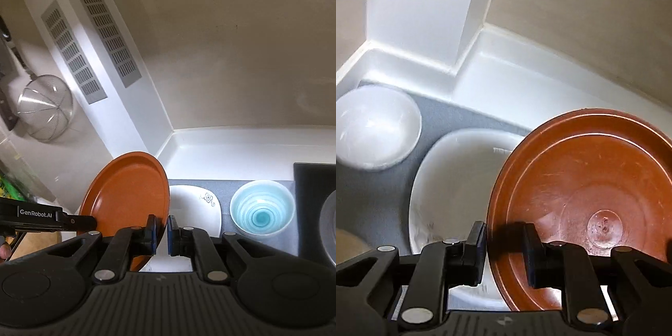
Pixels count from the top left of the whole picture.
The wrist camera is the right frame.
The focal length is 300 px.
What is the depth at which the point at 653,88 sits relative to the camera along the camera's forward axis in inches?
20.17

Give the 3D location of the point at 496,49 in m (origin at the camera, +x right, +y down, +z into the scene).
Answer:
(-0.013, -0.212, 0.509)

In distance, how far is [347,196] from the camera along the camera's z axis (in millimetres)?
316

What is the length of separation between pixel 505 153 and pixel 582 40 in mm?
258

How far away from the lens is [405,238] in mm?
312

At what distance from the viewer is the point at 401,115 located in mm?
330

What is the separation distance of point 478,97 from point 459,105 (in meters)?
0.05

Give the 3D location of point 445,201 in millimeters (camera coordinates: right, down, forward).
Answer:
(-66, 38, 335)

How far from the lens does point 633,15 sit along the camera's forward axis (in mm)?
406

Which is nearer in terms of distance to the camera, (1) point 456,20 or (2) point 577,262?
(2) point 577,262

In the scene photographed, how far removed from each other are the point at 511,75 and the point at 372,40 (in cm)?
24.6

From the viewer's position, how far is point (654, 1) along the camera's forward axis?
0.38 meters

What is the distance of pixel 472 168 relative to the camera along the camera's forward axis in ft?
1.19

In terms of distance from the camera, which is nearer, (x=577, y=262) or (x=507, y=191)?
(x=577, y=262)

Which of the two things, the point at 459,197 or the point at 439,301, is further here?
the point at 459,197

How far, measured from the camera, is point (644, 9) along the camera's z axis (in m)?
0.39

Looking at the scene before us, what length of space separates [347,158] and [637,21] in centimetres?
46.6
